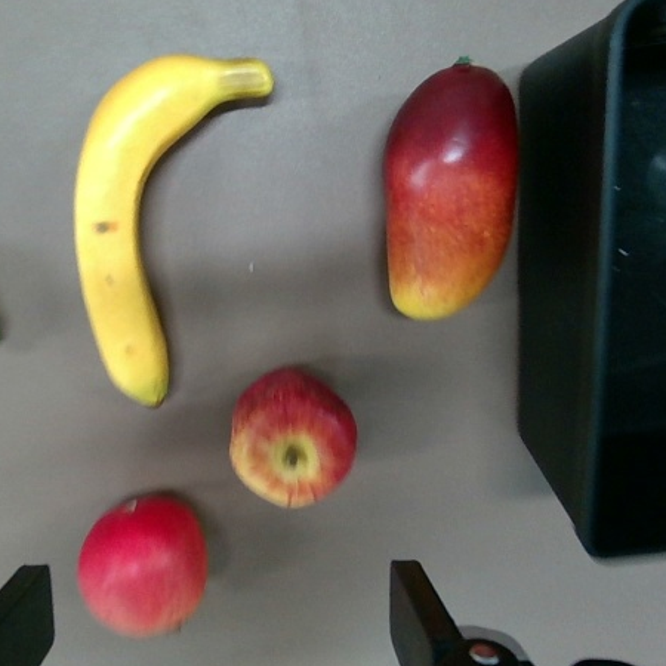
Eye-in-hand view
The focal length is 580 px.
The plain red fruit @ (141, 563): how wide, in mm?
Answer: roughly 76 mm
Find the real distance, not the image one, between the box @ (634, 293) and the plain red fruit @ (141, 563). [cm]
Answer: roughly 32.0 cm
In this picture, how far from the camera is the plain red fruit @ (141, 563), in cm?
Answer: roughly 32.0 cm
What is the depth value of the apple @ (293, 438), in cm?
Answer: roughly 29.5 cm
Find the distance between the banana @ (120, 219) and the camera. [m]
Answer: roughly 0.283 m
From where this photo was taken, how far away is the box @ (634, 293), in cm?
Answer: roughly 32.7 cm
